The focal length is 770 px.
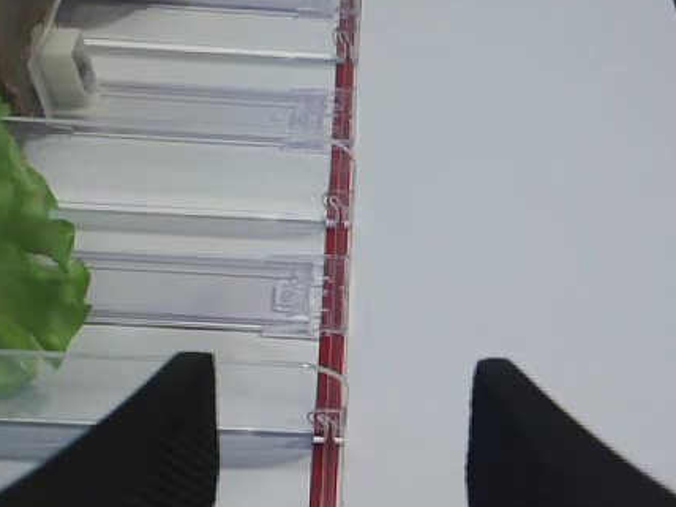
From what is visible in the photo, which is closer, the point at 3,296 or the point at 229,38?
the point at 3,296

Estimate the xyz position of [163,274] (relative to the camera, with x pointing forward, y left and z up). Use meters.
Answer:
(0.344, 0.077, -0.009)

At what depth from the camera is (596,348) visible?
33.2 centimetres

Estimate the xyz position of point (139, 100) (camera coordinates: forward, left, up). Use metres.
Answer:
(0.407, 0.104, 0.081)

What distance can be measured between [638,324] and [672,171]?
100 millimetres

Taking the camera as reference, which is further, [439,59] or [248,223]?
[439,59]

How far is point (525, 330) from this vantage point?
0.335 m

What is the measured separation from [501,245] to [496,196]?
0.030 metres

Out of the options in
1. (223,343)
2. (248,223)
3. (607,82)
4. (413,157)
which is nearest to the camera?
(223,343)

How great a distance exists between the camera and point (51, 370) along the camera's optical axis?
288mm

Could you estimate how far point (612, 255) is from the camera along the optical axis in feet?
1.186

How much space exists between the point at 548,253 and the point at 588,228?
0.027m

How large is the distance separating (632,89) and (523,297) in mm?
163

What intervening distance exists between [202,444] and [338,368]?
0.211 metres

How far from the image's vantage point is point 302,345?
326 millimetres

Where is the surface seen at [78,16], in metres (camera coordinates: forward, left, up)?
(0.444, 0.148, 0.136)

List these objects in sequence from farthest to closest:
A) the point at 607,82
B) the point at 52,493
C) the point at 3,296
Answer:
the point at 607,82
the point at 3,296
the point at 52,493

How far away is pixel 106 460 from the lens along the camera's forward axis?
0.085 metres

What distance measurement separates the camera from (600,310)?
0.343 m

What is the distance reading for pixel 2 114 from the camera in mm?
261

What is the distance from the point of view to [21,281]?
0.270m

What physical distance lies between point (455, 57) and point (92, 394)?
0.882ft

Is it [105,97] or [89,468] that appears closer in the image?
[89,468]
